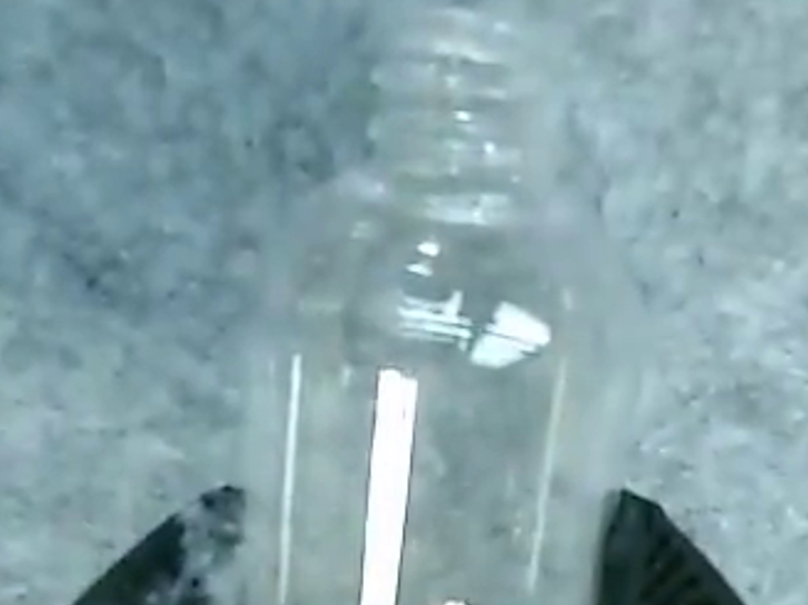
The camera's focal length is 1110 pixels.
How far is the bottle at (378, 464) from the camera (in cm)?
13.2
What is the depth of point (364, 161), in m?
0.12
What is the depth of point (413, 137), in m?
0.12
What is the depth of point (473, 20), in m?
0.12
